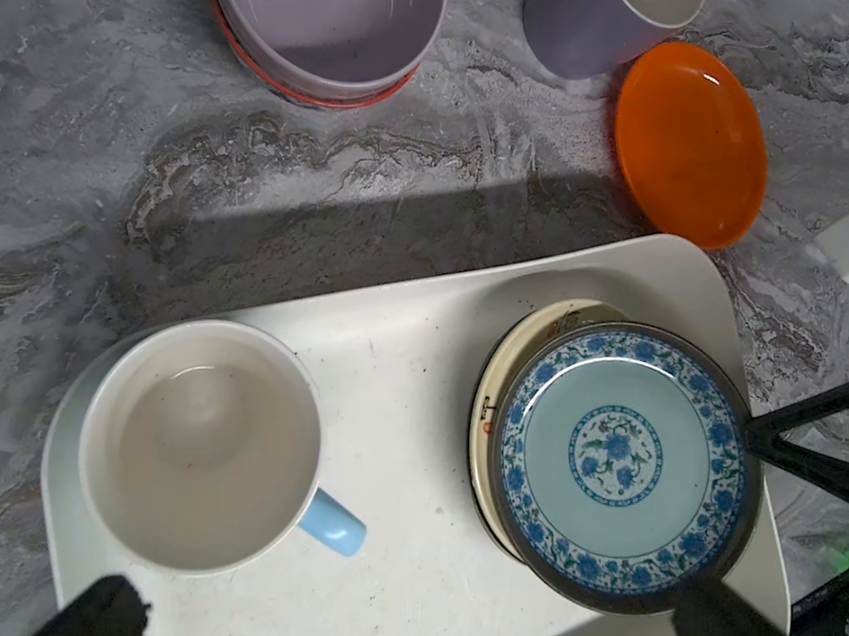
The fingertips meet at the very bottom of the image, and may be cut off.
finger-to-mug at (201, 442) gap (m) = 0.223
